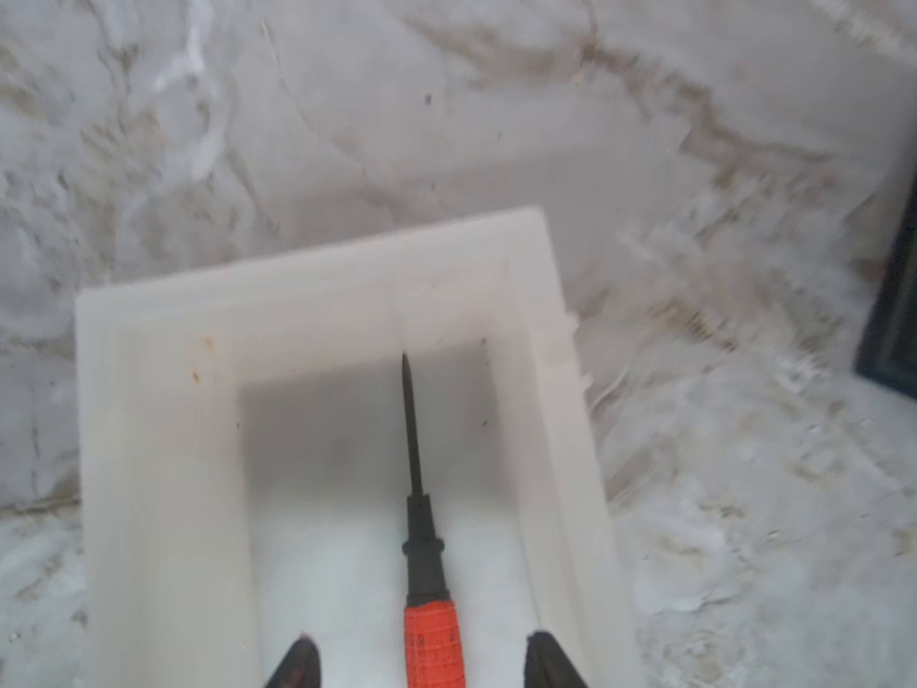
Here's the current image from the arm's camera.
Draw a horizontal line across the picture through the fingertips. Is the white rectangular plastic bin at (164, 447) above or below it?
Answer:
above
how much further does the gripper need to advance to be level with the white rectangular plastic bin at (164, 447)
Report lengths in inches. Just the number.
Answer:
2.2
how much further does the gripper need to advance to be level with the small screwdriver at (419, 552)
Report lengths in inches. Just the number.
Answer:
2.9
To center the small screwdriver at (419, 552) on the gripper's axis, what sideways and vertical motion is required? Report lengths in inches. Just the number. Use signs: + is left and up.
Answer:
(0.1, -2.1)
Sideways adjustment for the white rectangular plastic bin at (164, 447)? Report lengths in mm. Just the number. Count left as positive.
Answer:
73
